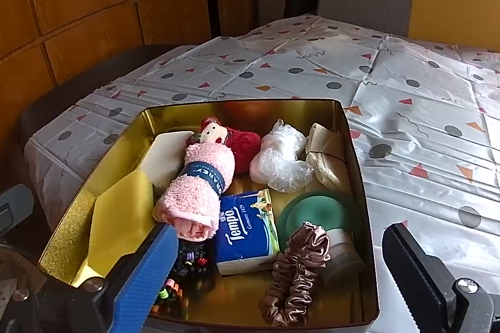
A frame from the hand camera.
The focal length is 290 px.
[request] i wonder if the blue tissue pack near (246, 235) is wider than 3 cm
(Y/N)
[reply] Y.
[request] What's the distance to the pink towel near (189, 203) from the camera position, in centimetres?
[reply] Around 21.0 cm.
